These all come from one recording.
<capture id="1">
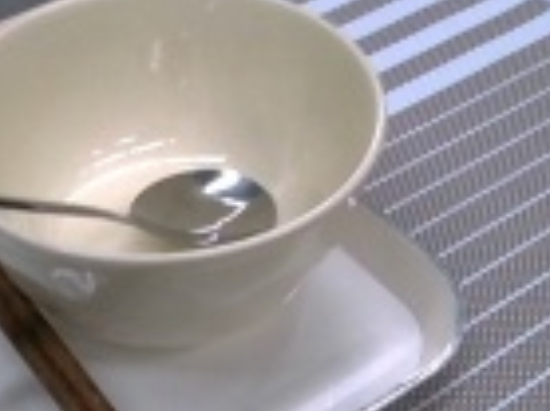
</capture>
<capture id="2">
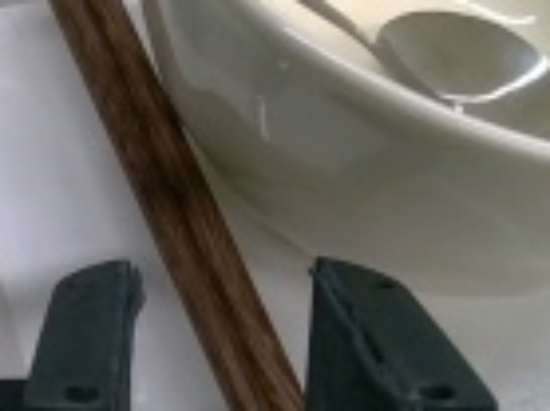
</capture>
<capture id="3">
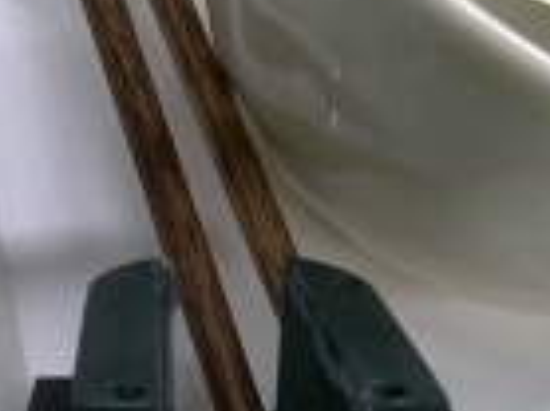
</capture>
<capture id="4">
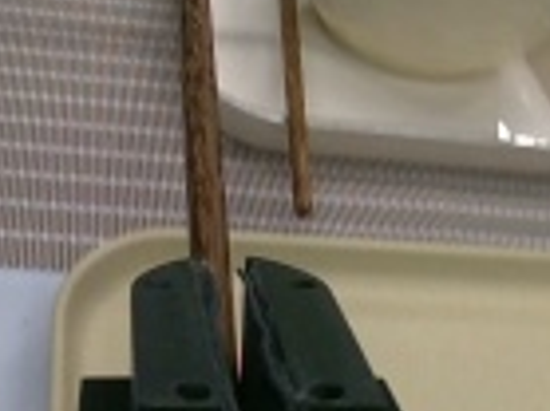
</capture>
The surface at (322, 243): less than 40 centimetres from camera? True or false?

true

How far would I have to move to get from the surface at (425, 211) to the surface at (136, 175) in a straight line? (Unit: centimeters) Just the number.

9.3

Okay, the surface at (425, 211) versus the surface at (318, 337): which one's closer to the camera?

surface at (318, 337)

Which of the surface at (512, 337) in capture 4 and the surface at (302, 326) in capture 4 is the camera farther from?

surface at (512, 337) in capture 4

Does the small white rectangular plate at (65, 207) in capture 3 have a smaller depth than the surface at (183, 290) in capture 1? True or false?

true

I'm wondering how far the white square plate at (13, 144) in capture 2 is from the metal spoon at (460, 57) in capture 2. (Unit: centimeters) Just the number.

9.1

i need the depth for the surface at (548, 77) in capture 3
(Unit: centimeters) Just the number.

8.5

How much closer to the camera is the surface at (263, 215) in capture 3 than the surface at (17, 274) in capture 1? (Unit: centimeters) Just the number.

11.3

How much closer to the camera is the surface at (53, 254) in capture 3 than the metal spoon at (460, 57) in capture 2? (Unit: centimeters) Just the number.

5.3

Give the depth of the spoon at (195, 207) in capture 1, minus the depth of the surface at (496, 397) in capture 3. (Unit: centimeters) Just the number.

13.1

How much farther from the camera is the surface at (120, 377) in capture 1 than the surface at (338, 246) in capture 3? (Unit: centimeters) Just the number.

9.8

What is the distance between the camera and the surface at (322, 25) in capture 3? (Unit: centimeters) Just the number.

10.0

